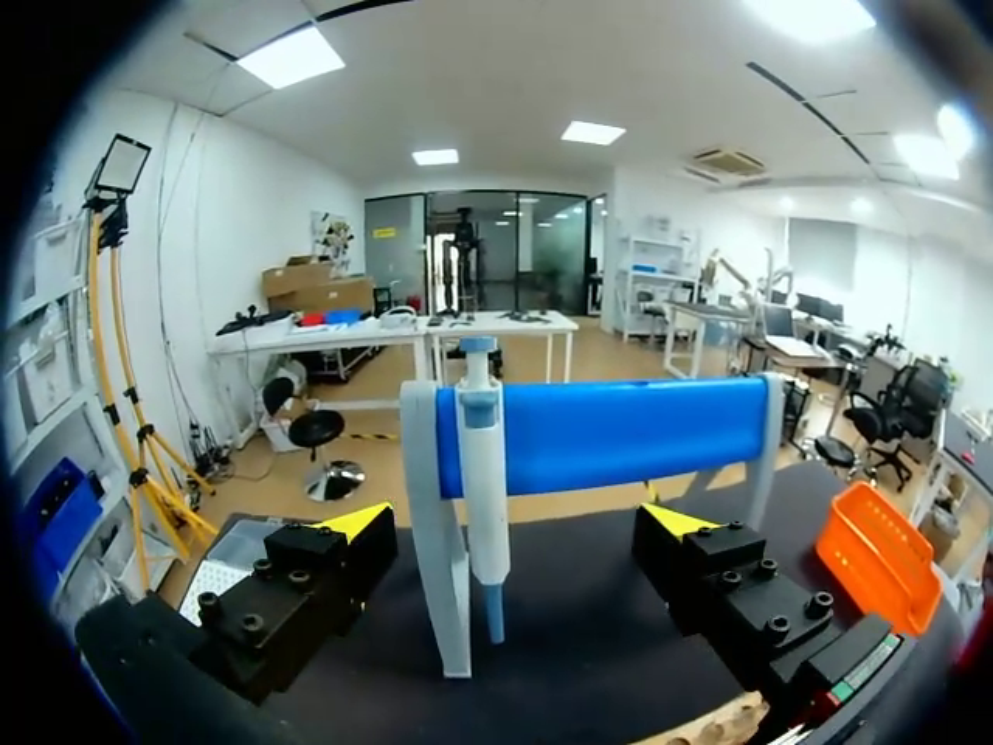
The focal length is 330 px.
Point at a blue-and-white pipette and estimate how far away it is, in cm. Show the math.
Location: (483, 481)
Edge pixels: (463, 491), (507, 489)
Size in the image = √((507 - 463)² + (491 - 489)²) = 44 px
Actual size ≈ 2.3 cm
Depth = focal length · actual size / size in the image = 330 · 2.3 / 44 = 17.2 cm
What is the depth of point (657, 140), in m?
2.611
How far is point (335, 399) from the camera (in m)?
2.552
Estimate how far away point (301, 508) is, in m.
1.374
